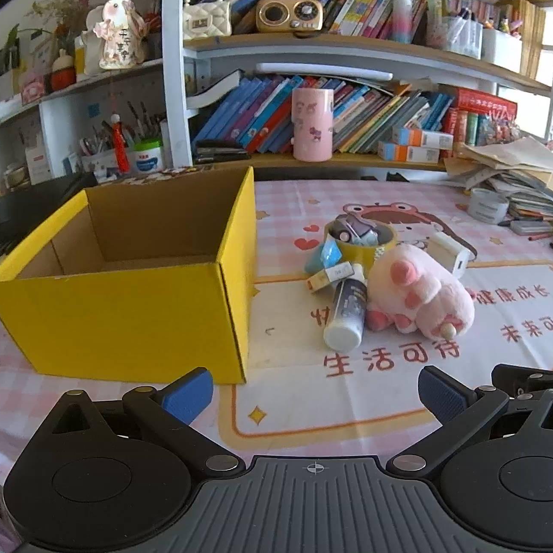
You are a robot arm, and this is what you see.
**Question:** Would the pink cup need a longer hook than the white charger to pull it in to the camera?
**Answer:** yes

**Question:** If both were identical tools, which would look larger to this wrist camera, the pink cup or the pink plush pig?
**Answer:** the pink plush pig

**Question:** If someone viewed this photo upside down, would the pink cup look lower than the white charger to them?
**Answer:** yes

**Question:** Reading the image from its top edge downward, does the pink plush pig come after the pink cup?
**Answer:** yes

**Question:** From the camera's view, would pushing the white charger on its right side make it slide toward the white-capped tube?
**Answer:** yes

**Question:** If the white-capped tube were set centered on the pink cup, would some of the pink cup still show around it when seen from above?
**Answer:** yes

